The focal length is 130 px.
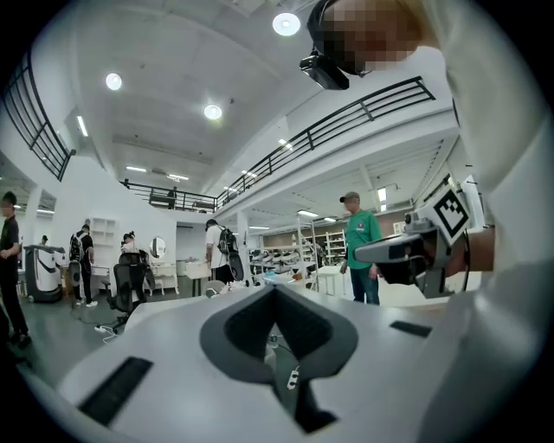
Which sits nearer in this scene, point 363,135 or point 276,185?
point 363,135

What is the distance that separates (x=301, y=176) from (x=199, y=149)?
19.540 feet

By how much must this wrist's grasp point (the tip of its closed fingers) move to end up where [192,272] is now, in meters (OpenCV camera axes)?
(-1.451, 0.818, 1.834)

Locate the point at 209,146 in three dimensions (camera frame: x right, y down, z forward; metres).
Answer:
(-3.304, -3.709, 5.468)

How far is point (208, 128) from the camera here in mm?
4432

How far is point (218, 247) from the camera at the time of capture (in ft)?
6.41

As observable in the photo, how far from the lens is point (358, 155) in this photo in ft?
5.65

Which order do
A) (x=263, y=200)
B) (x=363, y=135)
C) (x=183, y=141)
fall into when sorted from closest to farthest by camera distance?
(x=363, y=135) → (x=263, y=200) → (x=183, y=141)

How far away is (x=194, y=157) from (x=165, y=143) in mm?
1652

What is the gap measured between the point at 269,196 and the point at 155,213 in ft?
11.10

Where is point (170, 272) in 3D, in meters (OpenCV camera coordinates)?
(-2.915, 1.389, 2.872)

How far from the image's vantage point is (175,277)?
2.97 metres

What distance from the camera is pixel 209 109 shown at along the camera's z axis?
2.80 meters

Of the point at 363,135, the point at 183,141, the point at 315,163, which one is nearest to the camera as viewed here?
the point at 363,135

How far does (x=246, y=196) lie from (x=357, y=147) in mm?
2961

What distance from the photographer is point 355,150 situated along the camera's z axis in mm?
1752

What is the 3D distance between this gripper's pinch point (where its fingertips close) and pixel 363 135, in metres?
2.43

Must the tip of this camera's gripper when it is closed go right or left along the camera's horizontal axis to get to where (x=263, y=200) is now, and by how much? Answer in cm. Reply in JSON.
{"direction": "left", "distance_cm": 34.8}

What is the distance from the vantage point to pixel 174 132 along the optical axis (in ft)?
13.61

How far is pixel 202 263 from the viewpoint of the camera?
2.07m

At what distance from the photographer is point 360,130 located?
63.74 inches

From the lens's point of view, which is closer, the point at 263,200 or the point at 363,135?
the point at 363,135

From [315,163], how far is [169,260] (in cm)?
451.3

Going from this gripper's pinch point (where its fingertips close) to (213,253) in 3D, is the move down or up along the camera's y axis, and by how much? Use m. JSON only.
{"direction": "down", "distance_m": 0.447}

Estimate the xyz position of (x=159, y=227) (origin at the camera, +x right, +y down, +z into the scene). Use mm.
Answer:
(-3416, 140, 3081)

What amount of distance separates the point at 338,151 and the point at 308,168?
0.62 metres

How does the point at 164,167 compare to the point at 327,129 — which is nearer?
the point at 327,129
